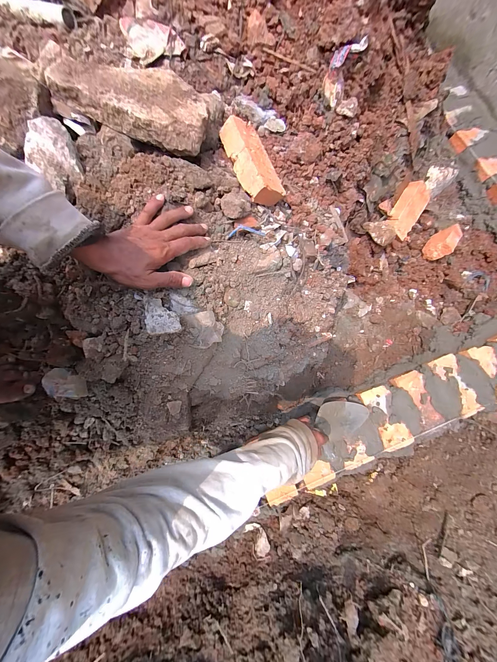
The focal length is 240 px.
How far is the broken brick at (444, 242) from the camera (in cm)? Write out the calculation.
Endpoints: (421, 253), (462, 234)
Actual span: about 14.1 cm
Apparent span = sqrt((462 - 421)^2 + (253 - 234)^2) = 45 px
Depth = focal length * actual span / apparent span = 240 * 14.1 / 45 = 75.2 cm
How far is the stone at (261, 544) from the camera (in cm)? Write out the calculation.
Endpoints: (261, 527), (260, 558)
Actual span: about 7.5 cm
Apparent span = sqrt((261 - 260)^2 + (558 - 527)^2) = 31 px
Depth = focal length * actual span / apparent span = 240 * 7.5 / 31 = 58.1 cm
